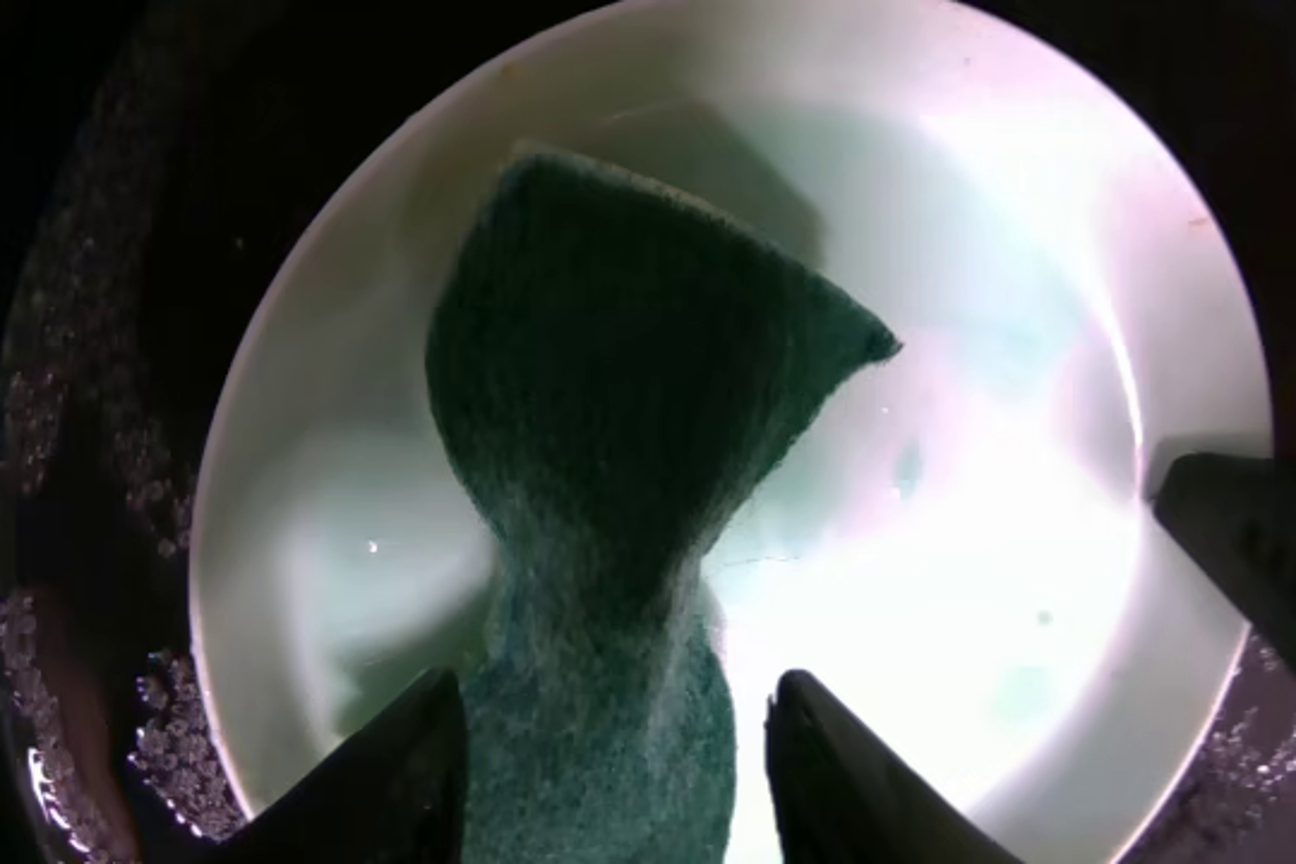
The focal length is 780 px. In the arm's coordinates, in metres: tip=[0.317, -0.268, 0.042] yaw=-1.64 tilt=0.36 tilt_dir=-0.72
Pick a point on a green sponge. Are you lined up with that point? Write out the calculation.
Green sponge: pixel (608, 440)
Where the gripper would land: (601, 689)
Offset right in the picture ≈ 0.001 m
Offset up in the picture ≈ 0.034 m
Picture right, in the arm's axes = (cos(yaw), sin(yaw)) = (cos(-1.64), sin(-1.64)) = (-0.069, -0.998)
Picture up, in the arm's axes = (-sin(yaw), cos(yaw)) = (0.998, -0.069)
Move = offset right × picture right + offset up × picture up = 0.001 × (-0.069, -0.998) + 0.034 × (0.998, -0.069) = (0.034, -0.003) m
Goal = tip + move = (0.317, -0.268) + (0.034, -0.003) = (0.351, -0.271) m
Length of the move = √(0.034² + (-0.003)²) = 0.034 m
Lined up (within 0.02 m)? 0.034 ≥ 0.02, so no
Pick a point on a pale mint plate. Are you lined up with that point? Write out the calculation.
Pale mint plate: pixel (944, 565)
Where the gripper would land: (601, 689)
Offset right in the picture ≈ 0.077 m
Offset up in the picture ≈ -0.001 m
Picture right, in the arm's axes = (cos(yaw), sin(yaw)) = (cos(-1.64), sin(-1.64)) = (-0.069, -0.998)
Picture up, in the arm's axes = (-sin(yaw), cos(yaw)) = (0.998, -0.069)
Move = offset right × picture right + offset up × picture up = 0.077 × (-0.069, -0.998) + (-0.001) × (0.998, -0.069) = (-0.006, -0.077) m
Goal = tip + move = (0.317, -0.268) + (-0.006, -0.077) = (0.311, -0.345) m
Length of the move = √((-0.006)² + (-0.077)²) = 0.077 m
Lined up (within 0.02 m)? 0.077 ≥ 0.02, so no
